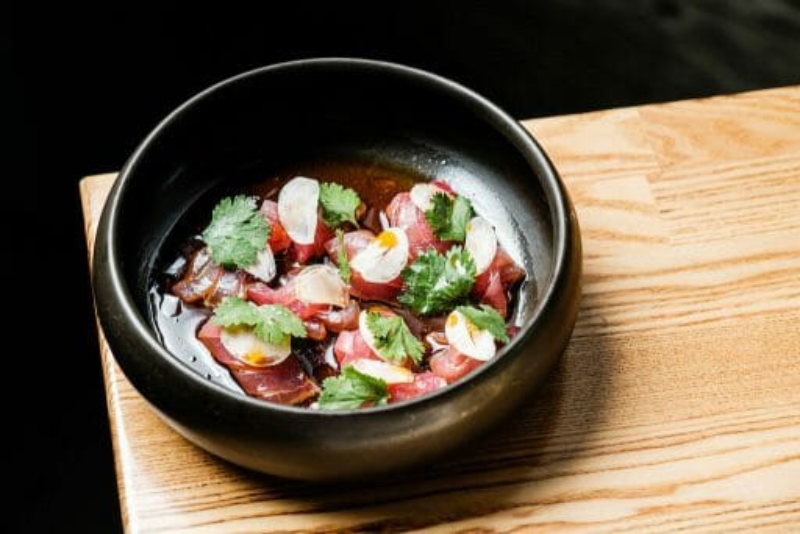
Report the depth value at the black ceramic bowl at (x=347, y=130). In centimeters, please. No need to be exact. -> Approximately 68 centimeters.
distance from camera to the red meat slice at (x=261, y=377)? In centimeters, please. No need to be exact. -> 59 centimeters, roughly.
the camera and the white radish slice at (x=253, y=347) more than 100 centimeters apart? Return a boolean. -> false
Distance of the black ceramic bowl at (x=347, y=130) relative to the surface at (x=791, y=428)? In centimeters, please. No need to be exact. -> About 21 centimeters apart.
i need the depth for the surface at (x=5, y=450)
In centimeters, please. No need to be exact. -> Roughly 84 centimeters from the viewpoint.
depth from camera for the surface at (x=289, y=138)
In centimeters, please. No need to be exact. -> Maybe 68 centimeters.
